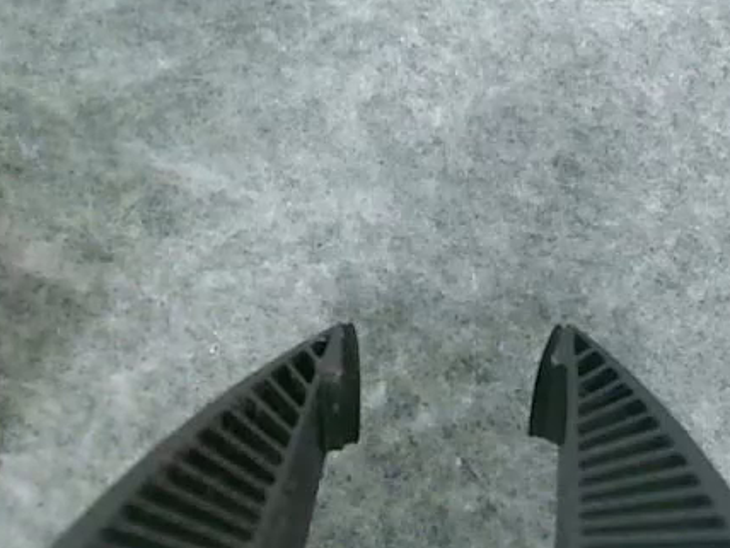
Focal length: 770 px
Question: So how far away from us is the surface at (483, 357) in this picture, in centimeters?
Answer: I'd say 15.9 centimeters.

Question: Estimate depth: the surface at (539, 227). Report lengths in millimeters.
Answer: Approximately 169 millimeters.

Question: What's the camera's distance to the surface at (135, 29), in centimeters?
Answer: 17.6 centimeters.

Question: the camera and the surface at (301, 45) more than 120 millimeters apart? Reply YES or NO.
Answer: YES.

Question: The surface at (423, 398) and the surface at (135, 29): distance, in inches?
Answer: Just about 4.1 inches.

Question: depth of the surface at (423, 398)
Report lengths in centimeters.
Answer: About 15.5 centimeters.

